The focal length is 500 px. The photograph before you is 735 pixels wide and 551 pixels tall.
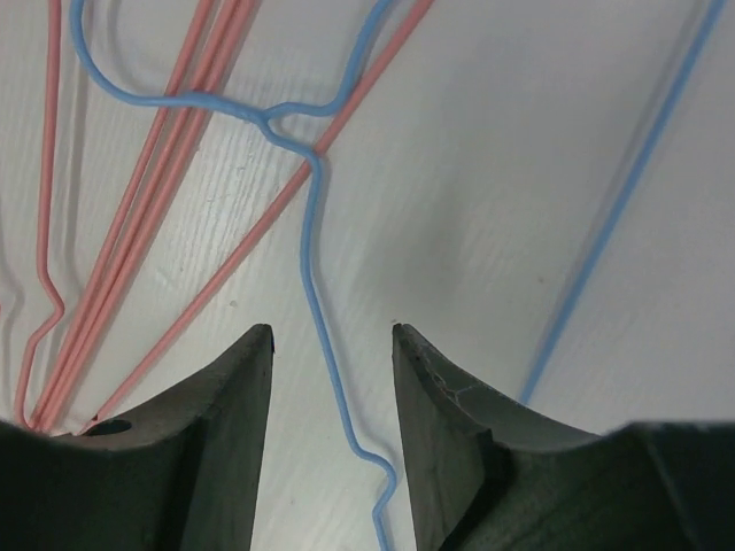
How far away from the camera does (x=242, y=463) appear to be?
100 mm

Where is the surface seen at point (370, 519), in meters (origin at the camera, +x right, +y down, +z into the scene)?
(0.001, 0.117, 0.238)

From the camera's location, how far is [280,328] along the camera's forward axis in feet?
0.704

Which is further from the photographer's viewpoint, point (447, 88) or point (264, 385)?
point (447, 88)

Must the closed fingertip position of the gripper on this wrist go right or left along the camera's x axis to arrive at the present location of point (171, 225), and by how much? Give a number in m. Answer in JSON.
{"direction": "left", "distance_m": 0.072}

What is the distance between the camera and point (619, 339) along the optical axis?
204 mm

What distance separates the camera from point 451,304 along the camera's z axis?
0.206 metres

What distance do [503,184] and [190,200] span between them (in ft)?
0.412

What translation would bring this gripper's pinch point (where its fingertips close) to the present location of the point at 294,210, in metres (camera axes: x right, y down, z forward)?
(-0.019, -0.044, 0.051)

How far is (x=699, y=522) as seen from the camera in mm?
31

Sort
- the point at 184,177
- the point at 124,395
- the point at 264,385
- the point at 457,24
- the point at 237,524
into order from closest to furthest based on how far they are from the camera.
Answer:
the point at 237,524
the point at 264,385
the point at 457,24
the point at 184,177
the point at 124,395

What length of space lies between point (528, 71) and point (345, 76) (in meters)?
0.066

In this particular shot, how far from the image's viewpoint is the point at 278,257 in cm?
20.6

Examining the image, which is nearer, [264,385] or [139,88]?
[264,385]

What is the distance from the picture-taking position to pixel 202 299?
8.41 inches

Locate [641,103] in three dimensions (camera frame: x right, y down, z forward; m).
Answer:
(0.096, -0.061, 0.181)

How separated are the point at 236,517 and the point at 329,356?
122mm

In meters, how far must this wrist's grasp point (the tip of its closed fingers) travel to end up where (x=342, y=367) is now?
0.072

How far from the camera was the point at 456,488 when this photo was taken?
0.228 feet

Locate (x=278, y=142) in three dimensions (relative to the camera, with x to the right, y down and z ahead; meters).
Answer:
(-0.035, -0.052, 0.193)

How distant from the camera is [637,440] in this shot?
35 millimetres

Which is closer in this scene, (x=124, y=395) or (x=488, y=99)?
(x=488, y=99)

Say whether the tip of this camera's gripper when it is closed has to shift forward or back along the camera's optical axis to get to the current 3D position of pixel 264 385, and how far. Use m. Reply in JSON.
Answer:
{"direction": "back", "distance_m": 0.021}

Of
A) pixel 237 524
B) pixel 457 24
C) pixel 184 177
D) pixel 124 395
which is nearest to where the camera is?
pixel 237 524

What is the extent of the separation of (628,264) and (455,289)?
66mm

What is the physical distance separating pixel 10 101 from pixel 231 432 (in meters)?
0.193
